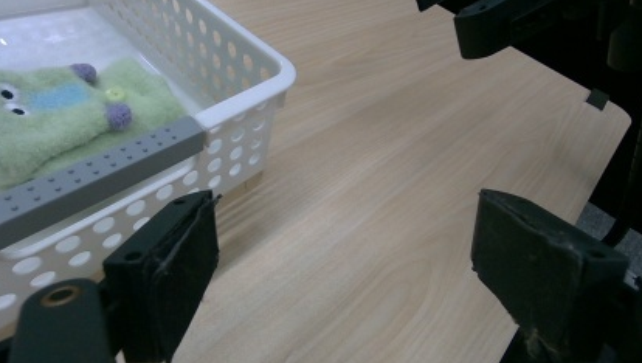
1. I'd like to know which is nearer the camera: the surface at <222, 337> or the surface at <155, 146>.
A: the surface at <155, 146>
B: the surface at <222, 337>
A: the surface at <155, 146>
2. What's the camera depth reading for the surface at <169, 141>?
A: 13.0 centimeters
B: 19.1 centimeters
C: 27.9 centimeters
A: 13.0 centimeters
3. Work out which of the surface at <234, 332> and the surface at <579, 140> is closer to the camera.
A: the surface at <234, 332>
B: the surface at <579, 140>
A: the surface at <234, 332>
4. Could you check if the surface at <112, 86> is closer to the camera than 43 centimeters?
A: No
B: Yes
B: Yes
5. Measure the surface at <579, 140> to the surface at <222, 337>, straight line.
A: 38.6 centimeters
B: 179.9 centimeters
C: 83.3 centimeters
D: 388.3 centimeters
A: 38.6 centimeters
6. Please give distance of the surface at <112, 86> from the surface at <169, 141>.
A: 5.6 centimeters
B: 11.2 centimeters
B: 11.2 centimeters
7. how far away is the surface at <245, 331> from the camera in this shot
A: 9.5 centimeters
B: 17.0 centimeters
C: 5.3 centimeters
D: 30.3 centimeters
B: 17.0 centimeters
